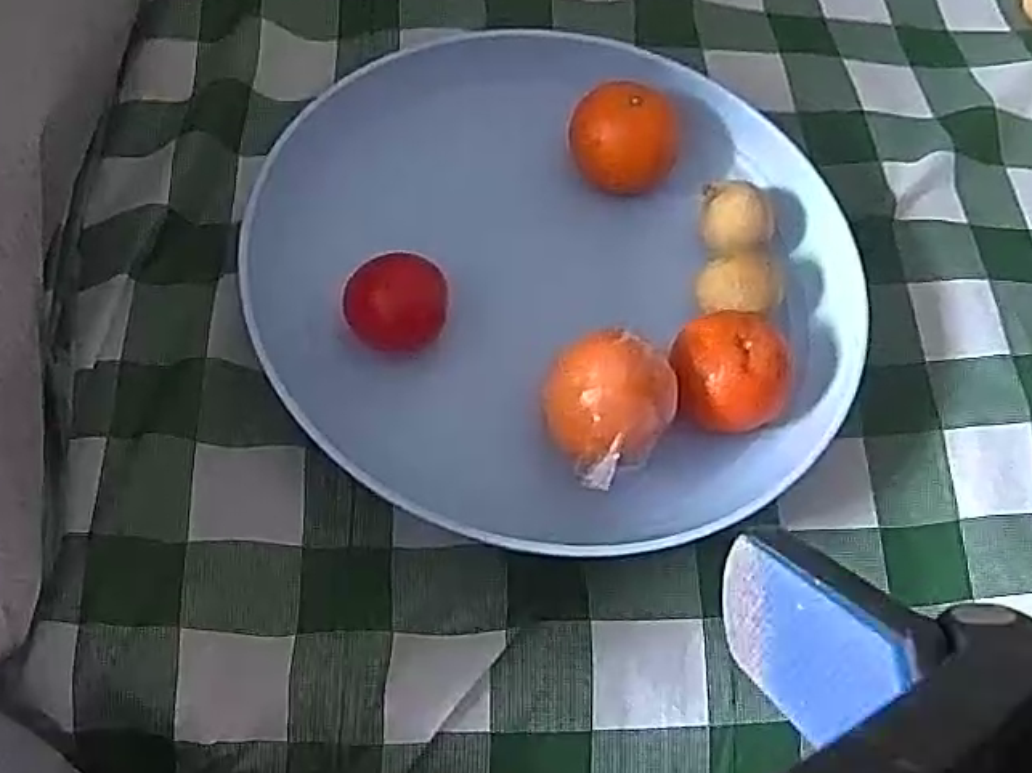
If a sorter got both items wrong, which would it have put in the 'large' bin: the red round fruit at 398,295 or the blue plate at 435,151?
The red round fruit
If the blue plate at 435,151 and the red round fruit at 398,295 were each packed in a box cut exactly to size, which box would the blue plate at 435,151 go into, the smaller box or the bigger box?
The bigger box
